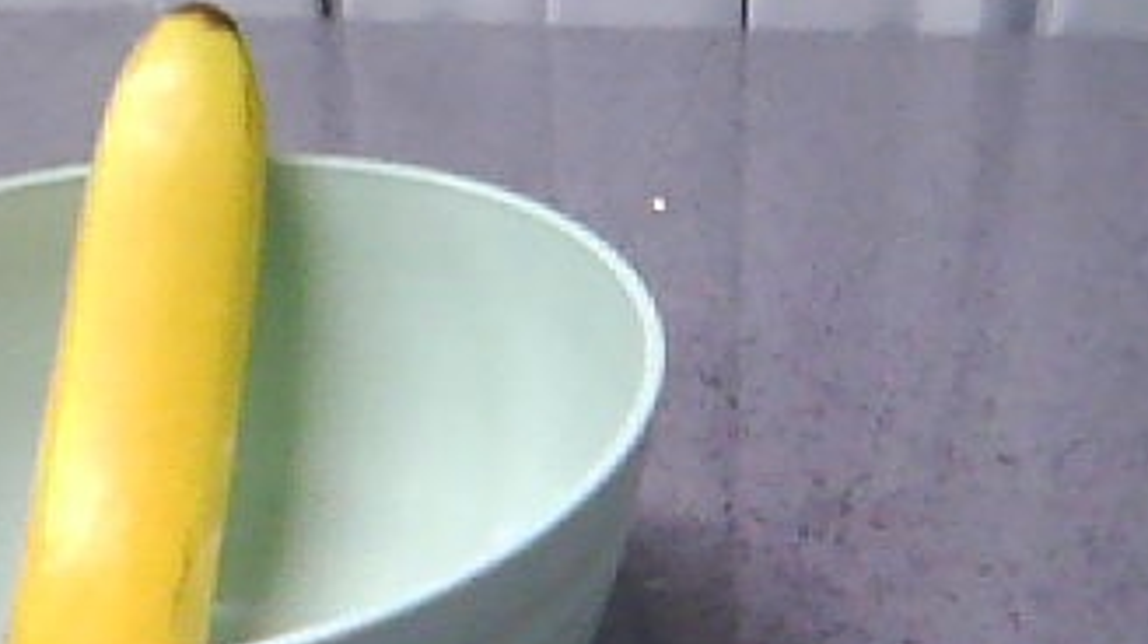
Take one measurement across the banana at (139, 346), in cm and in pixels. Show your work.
True size ≈ 3.8 cm
Edge pixels: (62, 333), (245, 364)
Apparent size = sqrt((245 - 62)^2 + (364 - 333)^2) = 186 px
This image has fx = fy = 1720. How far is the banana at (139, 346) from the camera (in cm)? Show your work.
Depth = focal length * true size / apparent size = 1720 * 3.8 / 186 = 35.1 cm
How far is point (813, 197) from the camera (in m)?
0.611
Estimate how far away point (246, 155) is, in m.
0.369
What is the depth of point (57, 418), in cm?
34.8
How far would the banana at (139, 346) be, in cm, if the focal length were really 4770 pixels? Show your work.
Depth = focal length * true size / apparent size = 4770 * 3.8 / 186 = 97.5 cm
